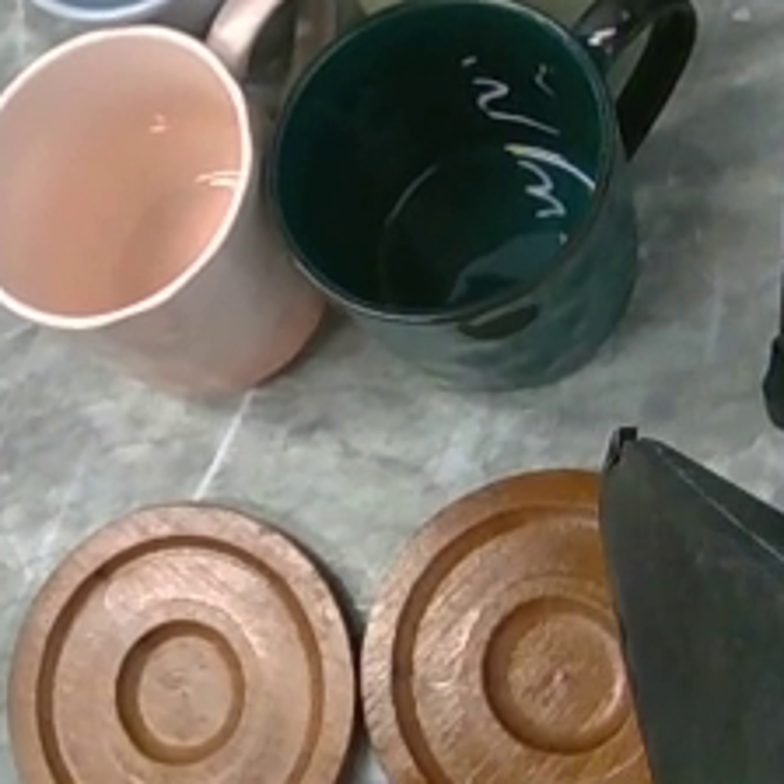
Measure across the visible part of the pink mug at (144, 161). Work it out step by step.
Physical span ≈ 9.6 cm
Opposite edges: (134, 373), (151, 27)
Span in the image = √((151 - 134)² + (373 - 27)²) = 346 px
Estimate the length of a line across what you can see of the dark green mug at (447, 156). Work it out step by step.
Physical span ≈ 9.1 cm
Opposite edges: (281, 115), (630, 203)
Span in the image = √((630 - 281)² + (203 - 115)²) = 360 px
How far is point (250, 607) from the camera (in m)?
0.40
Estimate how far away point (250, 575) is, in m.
0.41
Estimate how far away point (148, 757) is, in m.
0.40
